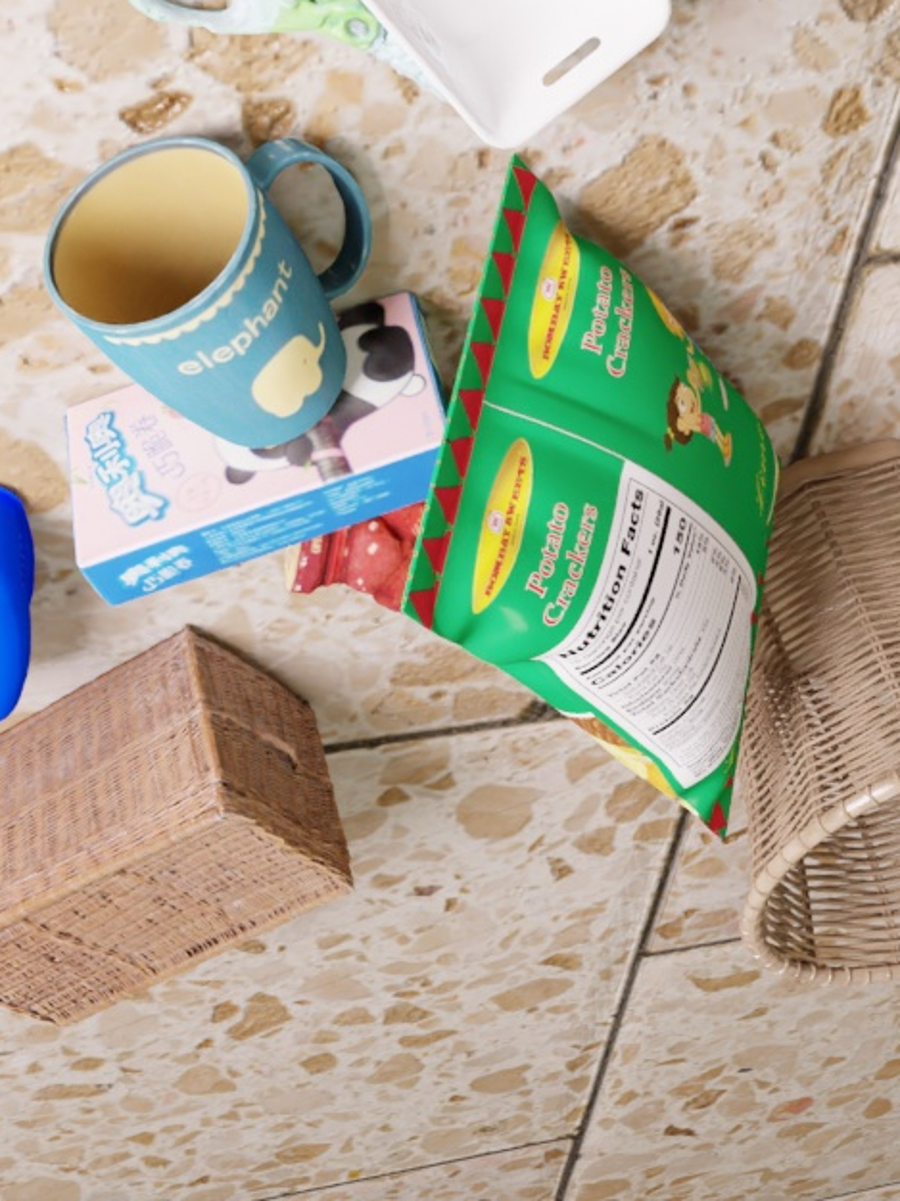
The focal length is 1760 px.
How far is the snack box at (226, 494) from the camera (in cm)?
71.0
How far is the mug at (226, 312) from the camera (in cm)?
65.7
